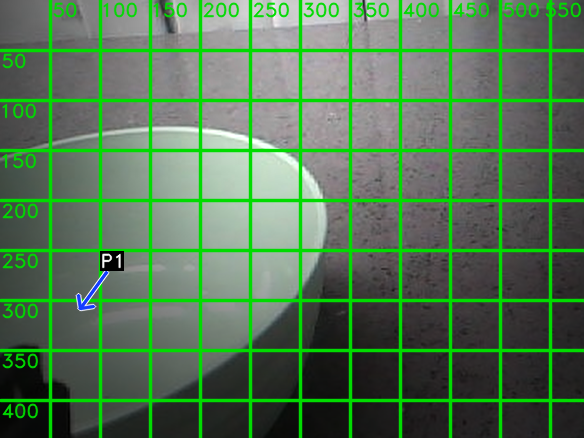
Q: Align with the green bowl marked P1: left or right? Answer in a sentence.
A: Relative to the gripper, the green bowl marked P1 is on the left.
